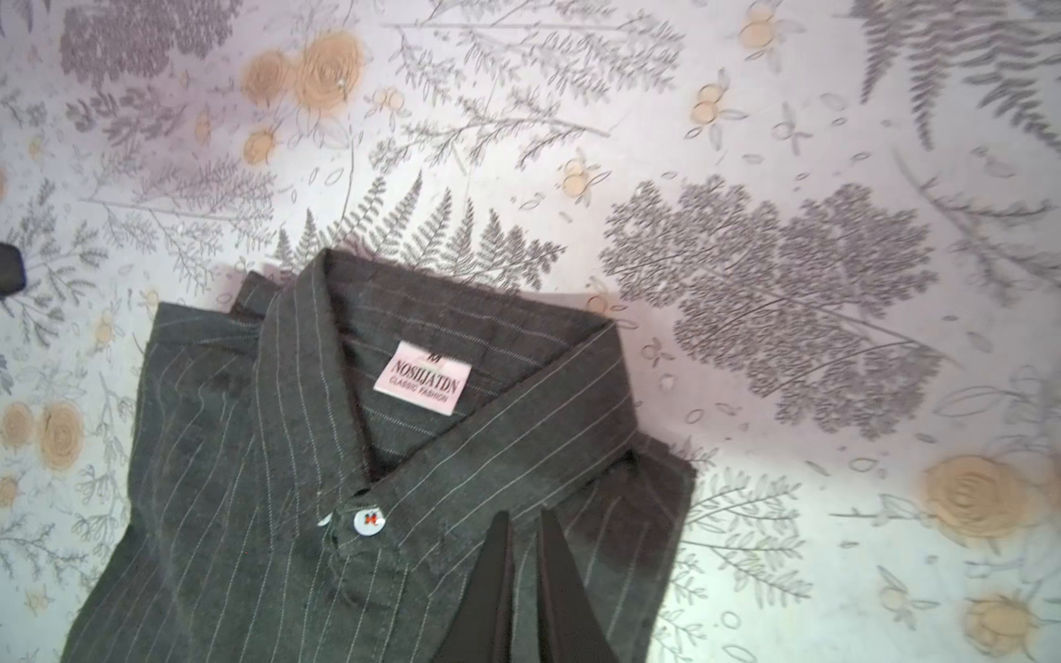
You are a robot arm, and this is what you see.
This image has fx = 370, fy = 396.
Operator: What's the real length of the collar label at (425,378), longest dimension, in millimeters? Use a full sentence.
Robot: The physical length of the collar label at (425,378) comes to roughly 34 millimeters.
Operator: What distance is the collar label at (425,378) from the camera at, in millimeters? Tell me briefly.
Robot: The depth of the collar label at (425,378) is 151 millimeters.
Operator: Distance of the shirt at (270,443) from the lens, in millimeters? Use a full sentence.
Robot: The distance between the lens and the shirt at (270,443) is 159 millimeters.
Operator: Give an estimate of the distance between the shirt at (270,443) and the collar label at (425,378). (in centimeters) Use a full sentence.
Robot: Between the shirt at (270,443) and the collar label at (425,378), the distance is 7.5 centimeters.
